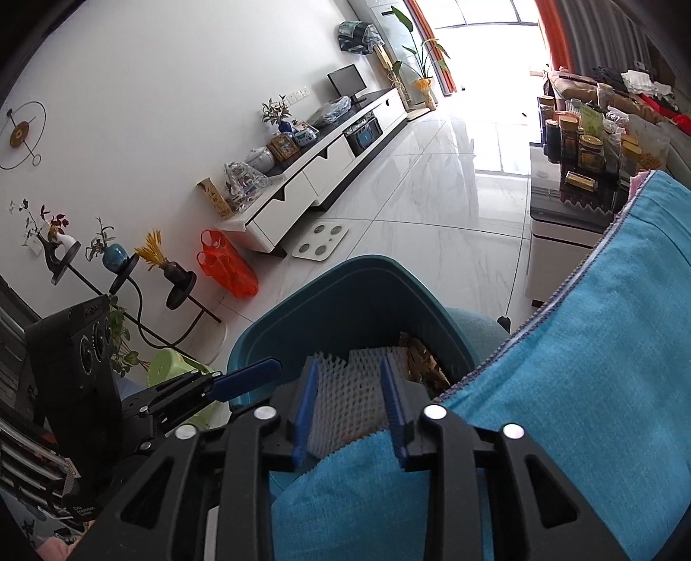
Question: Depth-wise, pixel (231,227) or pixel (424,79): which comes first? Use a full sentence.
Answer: Of pixel (231,227) and pixel (424,79), the camera is closer to pixel (231,227).

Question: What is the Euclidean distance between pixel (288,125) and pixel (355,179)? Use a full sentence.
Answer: Measured point to point, pixel (288,125) and pixel (355,179) are 0.62 m apart.

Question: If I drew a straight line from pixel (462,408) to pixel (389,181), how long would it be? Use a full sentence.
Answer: Measured in 3D, the distance from pixel (462,408) to pixel (389,181) is 1.70 m.

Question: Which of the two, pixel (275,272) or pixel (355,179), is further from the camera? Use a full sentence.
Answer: Of the pair pixel (275,272) and pixel (355,179), the one farther out is pixel (355,179).

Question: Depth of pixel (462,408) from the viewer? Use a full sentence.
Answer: The camera sees pixel (462,408) at a depth of 0.10 m.

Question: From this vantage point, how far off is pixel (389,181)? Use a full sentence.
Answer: The photo places pixel (389,181) at a depth of 1.58 m.

